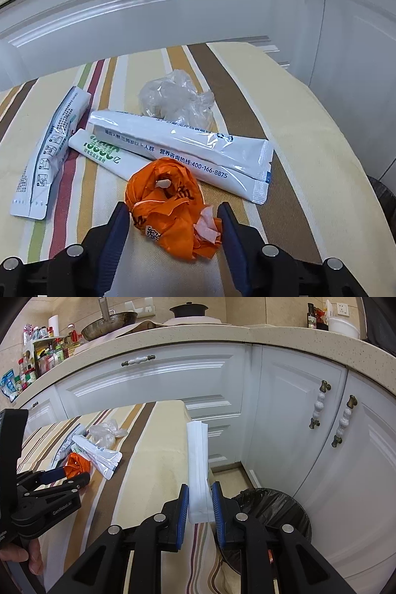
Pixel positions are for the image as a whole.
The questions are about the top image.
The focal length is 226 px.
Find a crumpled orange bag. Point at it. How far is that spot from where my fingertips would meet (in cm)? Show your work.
Where the fingertips would meet: at (174, 211), depth ≈ 13.1 cm
Crumpled orange bag: at (170, 208), depth ≈ 10.6 cm
Forward = object depth − fingertip depth = 10.6 − 13.1 = -2.5 cm
Right of the fingertips ≈ -0.2 cm
Down from the fingertips ≈ -0.8 cm
Distance = √(forward² + right² + down²) = √((-2.5)² + (-0.2)² + (-0.8)²) = 2.6 cm
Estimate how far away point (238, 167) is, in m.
0.134
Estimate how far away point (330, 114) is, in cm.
51.2
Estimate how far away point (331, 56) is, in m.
0.432
